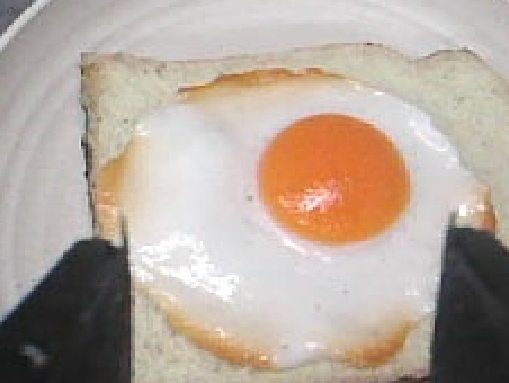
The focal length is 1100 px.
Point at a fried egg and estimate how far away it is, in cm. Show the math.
Position in the image: (289, 199)
Endpoints: (160, 108), (420, 316)
Span in pixels = √((420 − 160)² + (316 − 108)²) = 333 px
Actual span ≈ 9.0 cm
Distance from the camera = focal length × actual span ÷ span in pixels = 1100 × 9.0 ÷ 333 = 29.7 cm
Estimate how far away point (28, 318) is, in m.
0.094
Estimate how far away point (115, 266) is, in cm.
10.9
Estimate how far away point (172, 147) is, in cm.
30.0
